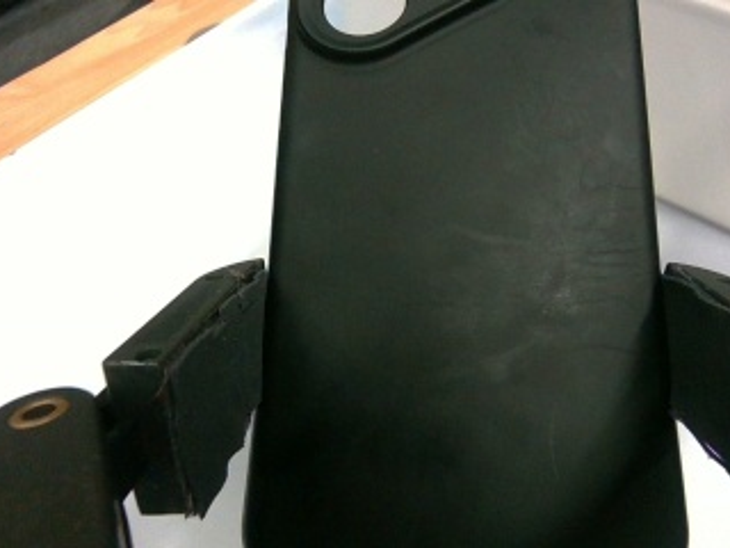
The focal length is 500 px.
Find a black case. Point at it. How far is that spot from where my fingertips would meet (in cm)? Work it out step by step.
Where the fingertips would meet: pixel (457, 307), depth ≈ 11.4 cm
Black case: pixel (466, 425), depth ≈ 8.0 cm
Forward = object depth − fingertip depth = 8.0 − 11.4 = -3.4 cm
Right of the fingertips ≈ -0.1 cm
Down from the fingertips ≈ 1.7 cm
Total distance = √(forward² + right² + down²) = √((-3.4)² + (-0.1)² + 1.7²) = 3.8 cm
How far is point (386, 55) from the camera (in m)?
0.092
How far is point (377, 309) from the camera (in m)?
0.084
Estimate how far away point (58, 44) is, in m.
1.383
